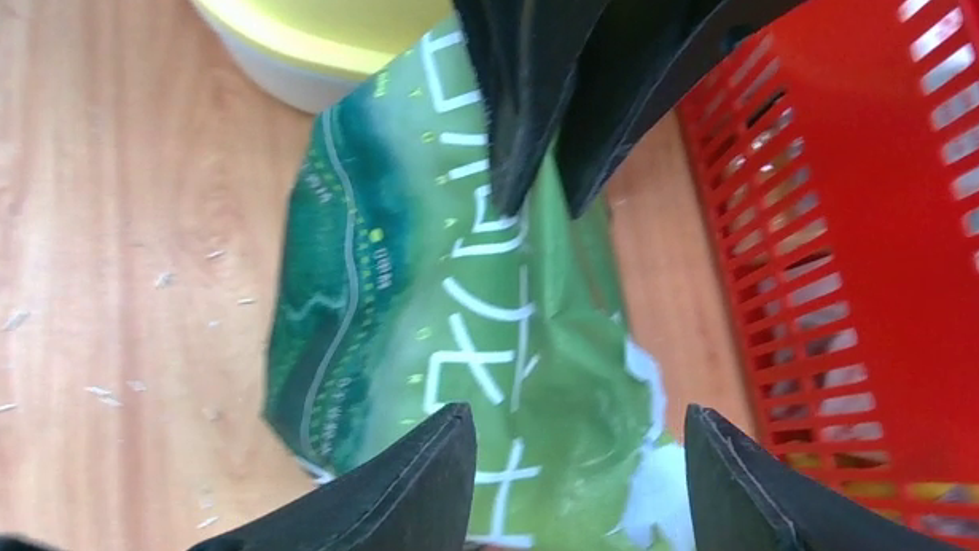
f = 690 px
> Find the bag. Give the pixel, then the depth in inches.
<425, 332>, 8.2 inches
